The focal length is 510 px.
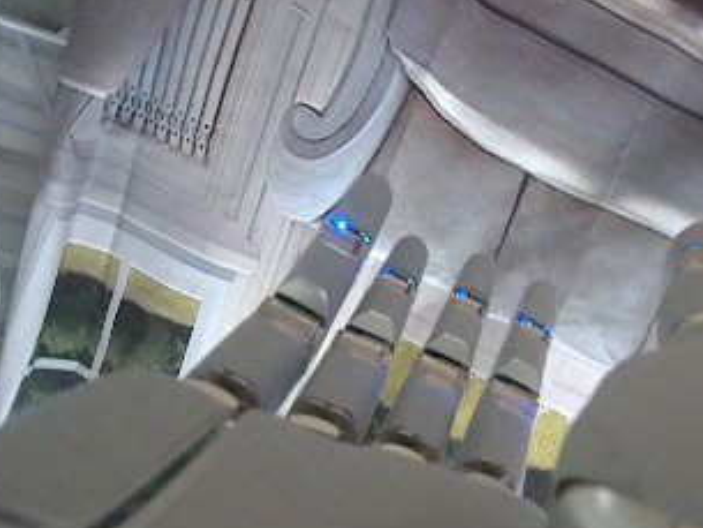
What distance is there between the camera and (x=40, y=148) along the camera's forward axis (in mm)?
632

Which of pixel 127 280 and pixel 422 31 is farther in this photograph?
pixel 127 280

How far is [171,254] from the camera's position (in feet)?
1.941

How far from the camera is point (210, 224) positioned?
22.82 inches

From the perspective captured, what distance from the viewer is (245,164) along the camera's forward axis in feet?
1.852

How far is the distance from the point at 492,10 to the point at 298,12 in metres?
0.188

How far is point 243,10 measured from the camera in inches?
21.71

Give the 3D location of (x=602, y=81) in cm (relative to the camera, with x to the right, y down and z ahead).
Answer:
(26.7, -18.2, 52.3)

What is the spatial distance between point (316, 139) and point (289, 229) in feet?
0.296

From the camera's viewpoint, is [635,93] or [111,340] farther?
[111,340]

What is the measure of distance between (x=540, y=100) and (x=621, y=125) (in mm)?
92

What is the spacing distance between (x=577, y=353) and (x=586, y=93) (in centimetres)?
26.0

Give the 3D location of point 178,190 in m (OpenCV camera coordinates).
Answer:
(-0.160, -0.063, 0.582)

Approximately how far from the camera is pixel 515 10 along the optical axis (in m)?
0.531

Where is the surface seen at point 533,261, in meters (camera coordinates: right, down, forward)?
(0.199, -0.004, 0.539)

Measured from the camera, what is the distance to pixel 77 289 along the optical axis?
2.015 ft

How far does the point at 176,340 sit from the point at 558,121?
461 millimetres

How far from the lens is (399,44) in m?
0.533

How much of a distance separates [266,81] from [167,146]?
0.114 m

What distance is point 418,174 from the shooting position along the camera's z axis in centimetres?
56.8
